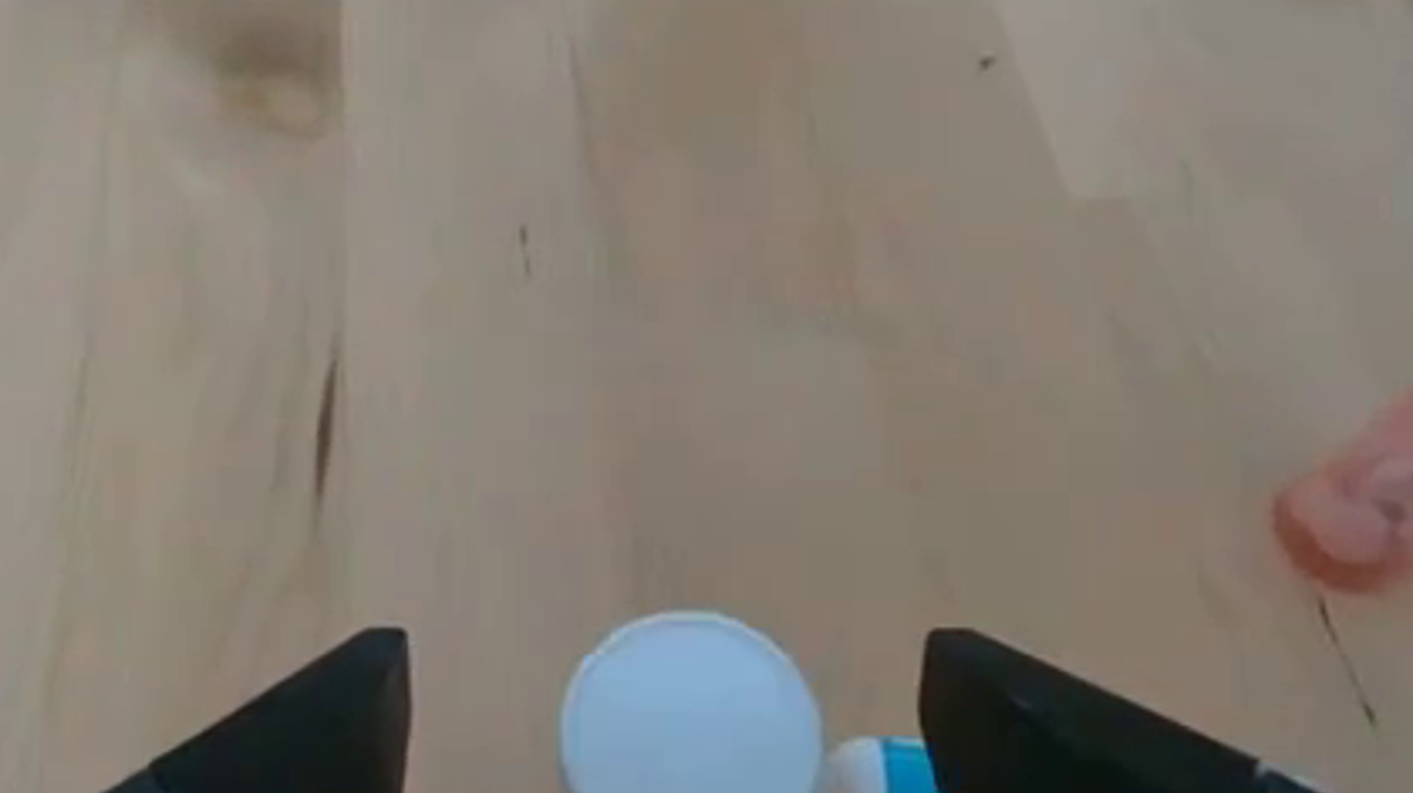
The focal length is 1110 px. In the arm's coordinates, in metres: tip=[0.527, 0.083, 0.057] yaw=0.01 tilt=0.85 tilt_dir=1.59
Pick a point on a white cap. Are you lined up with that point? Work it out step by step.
White cap: pixel (693, 723)
Spot straight below the gripper: (681, 694)
Offset right in the picture ≈ 0.001 m
Offset up in the picture ≈ -0.003 m
Picture right, in the arm's axes = (cos(yaw), sin(yaw)) = (cos(0.01), sin(0.01)) = (1.000, 0.010)
Picture up, in the arm's axes = (-sin(yaw), cos(yaw)) = (-0.010, 1.000)
Move = offset right · picture right + offset up · picture up = 0.001 · (1.000, 0.010) + (-0.003) · (-0.010, 1.000) = (0.001, -0.003) m
New position = tip + move = (0.527, 0.083) + (0.001, -0.003) = (0.528, 0.080) m
Length of the move = √(0.001² + (-0.003)²) = 0.003 m
Lined up (within 0.02 m)? 0.003 < 0.02, so yes
